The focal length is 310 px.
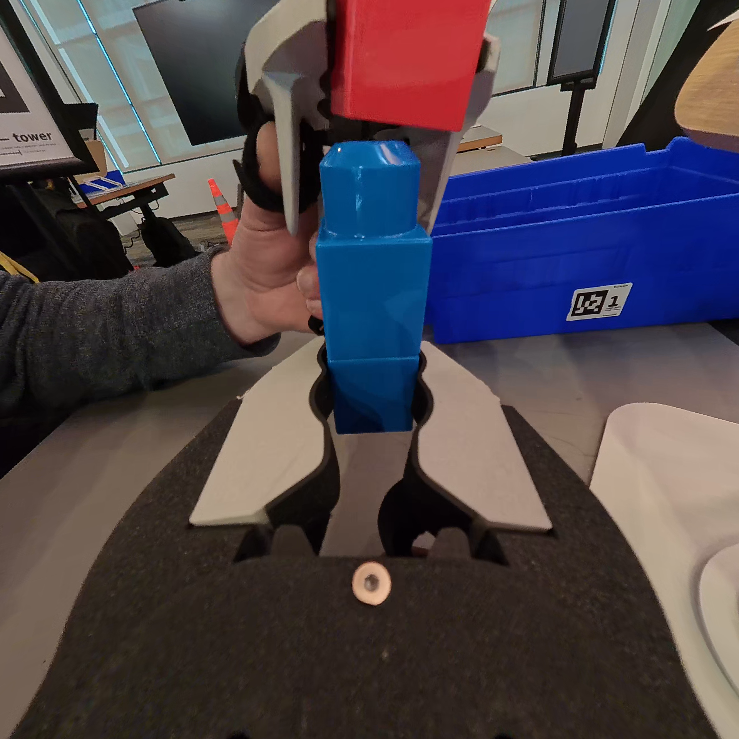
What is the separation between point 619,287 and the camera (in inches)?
9.32

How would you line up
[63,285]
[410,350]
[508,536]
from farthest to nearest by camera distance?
[63,285] → [410,350] → [508,536]

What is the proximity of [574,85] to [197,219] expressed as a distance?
5.150 metres

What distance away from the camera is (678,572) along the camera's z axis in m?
0.135

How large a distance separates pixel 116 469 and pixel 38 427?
6.20 inches

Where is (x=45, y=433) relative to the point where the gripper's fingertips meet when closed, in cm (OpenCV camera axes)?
(-32.6, 7.5, 16.9)

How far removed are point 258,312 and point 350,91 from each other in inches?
6.72

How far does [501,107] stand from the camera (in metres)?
3.769

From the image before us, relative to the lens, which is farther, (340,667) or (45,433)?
(45,433)

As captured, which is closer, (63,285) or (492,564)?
(492,564)

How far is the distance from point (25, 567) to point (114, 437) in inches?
3.97

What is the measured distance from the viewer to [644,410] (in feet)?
0.653

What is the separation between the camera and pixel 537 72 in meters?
3.623

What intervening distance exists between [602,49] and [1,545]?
187.3cm

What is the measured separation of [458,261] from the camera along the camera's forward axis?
229 mm

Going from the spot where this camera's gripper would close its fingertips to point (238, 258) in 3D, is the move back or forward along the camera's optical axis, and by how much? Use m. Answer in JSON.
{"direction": "forward", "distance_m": 0.055}

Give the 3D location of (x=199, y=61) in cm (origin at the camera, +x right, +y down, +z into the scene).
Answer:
(-153.3, -278.5, 280.3)

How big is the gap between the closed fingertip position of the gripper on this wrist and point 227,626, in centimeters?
11.1

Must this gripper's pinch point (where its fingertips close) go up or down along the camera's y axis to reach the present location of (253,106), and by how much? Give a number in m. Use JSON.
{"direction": "up", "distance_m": 0.090}

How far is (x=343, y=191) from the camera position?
79mm

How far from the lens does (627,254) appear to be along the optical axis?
0.714ft

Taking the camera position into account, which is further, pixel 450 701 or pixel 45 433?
pixel 45 433

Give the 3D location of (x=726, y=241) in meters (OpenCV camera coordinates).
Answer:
(0.239, -0.086, 0.207)

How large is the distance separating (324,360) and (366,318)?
0.087ft

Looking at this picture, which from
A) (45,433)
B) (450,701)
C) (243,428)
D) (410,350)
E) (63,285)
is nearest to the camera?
(450,701)

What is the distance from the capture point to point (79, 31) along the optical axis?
3773 mm

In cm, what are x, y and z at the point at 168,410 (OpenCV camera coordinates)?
(-18.4, 3.8, 28.4)
